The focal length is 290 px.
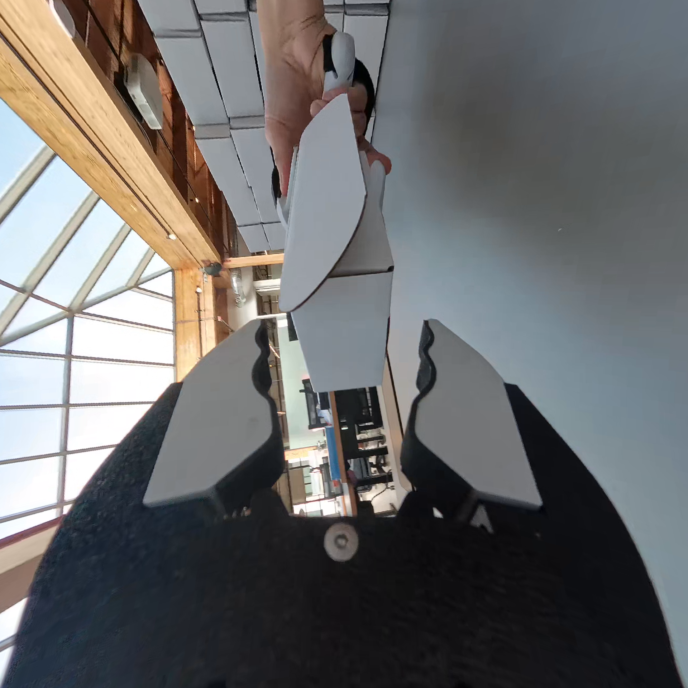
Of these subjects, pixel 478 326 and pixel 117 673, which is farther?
pixel 478 326

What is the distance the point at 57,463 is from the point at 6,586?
295.2 cm

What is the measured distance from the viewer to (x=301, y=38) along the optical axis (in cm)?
23.2

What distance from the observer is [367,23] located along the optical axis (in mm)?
344

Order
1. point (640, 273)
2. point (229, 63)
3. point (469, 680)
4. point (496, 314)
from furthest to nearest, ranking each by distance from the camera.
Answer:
point (229, 63)
point (496, 314)
point (640, 273)
point (469, 680)

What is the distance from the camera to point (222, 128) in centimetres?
42.9

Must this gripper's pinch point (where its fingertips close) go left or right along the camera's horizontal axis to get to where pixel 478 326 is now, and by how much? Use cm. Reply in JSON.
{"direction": "right", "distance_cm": 11.2}

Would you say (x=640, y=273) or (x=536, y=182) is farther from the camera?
(x=536, y=182)

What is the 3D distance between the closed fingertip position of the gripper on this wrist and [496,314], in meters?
0.13

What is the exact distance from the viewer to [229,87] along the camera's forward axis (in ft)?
1.26

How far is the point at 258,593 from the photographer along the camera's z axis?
4.3 cm

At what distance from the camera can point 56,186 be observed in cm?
439.9

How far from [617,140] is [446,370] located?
0.13 meters

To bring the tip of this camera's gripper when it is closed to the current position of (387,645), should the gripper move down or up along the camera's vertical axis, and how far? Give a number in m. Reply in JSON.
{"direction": "down", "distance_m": 0.051}

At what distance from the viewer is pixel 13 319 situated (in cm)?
426.8

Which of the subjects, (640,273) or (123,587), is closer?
(123,587)

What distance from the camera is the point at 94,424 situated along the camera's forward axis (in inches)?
196.73

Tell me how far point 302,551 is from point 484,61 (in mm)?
286

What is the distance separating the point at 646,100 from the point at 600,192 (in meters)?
0.03

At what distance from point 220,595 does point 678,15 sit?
0.21m

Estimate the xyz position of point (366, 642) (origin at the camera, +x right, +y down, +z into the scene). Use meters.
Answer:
(0.003, 0.040, 0.039)

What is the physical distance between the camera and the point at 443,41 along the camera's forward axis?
0.24 metres

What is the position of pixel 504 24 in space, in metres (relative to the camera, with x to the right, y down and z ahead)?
(0.096, -0.192, 0.173)

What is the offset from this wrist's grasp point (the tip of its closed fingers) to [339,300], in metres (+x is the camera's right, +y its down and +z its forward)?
(-0.002, -0.012, 0.008)

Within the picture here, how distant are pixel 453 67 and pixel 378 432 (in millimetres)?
4531

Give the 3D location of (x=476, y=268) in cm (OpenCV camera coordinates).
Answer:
(10.6, -6.0, 23.1)

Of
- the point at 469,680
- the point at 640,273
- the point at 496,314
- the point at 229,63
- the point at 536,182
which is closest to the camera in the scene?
the point at 469,680
